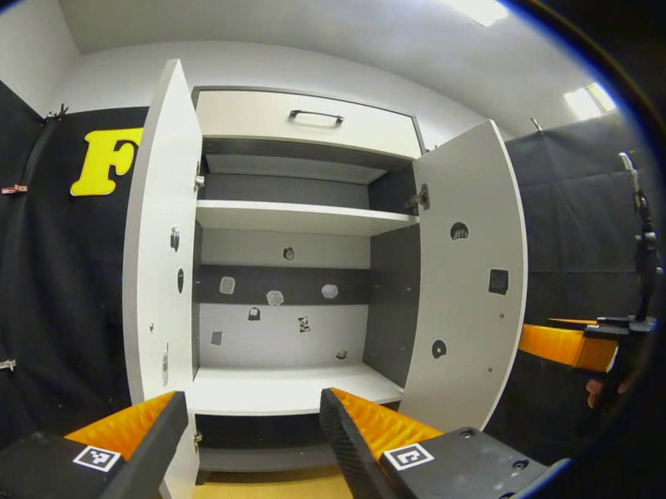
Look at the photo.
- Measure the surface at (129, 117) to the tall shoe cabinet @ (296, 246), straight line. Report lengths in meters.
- 0.861 m.
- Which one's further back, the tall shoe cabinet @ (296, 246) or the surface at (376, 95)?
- The surface at (376, 95).
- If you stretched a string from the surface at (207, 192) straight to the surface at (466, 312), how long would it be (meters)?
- 0.719 m.
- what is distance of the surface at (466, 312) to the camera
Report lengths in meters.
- 0.420 m.
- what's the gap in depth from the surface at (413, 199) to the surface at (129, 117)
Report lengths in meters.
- 0.121 m.
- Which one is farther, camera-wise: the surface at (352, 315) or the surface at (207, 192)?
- The surface at (352, 315).
